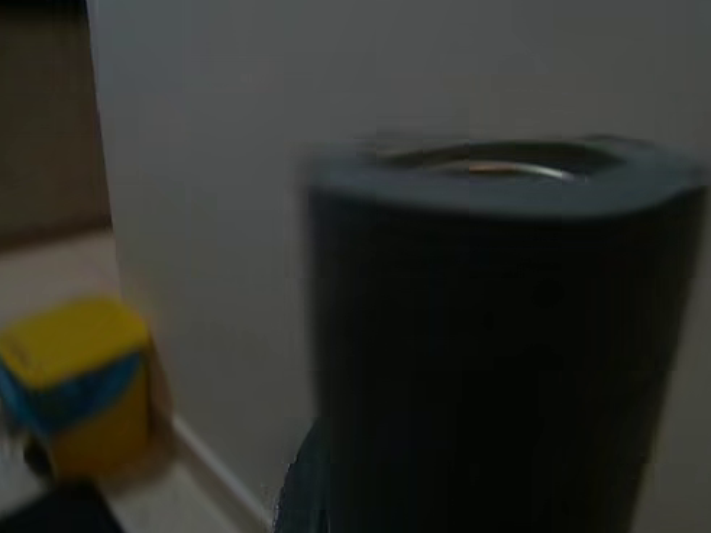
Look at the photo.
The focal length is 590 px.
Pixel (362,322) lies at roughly 80 mm from the camera.
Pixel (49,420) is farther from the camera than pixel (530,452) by 911 mm.
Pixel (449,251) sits 79 mm from the camera.
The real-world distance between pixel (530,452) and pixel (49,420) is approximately 1075 mm.
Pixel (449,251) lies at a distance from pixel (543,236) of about 21 mm.
